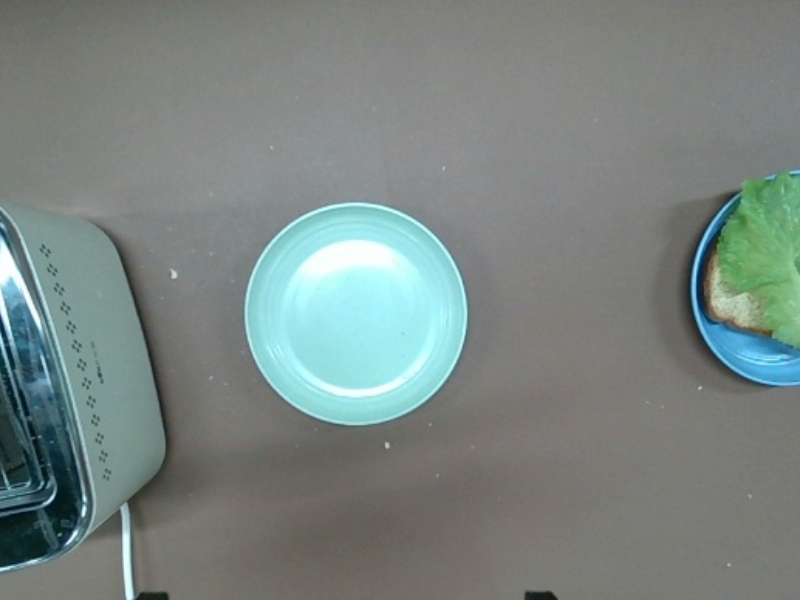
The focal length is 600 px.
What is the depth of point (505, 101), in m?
0.54
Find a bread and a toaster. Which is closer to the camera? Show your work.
Bread: at (731, 308), depth ≈ 55.1 cm
Toaster: at (13, 305), depth ≈ 36.9 cm
Depths: 36.9 < 55.1
Answer: toaster
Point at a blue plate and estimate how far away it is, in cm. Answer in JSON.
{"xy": [762, 359], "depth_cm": 57.3}
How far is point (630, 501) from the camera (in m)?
0.60
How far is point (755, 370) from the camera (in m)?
0.57
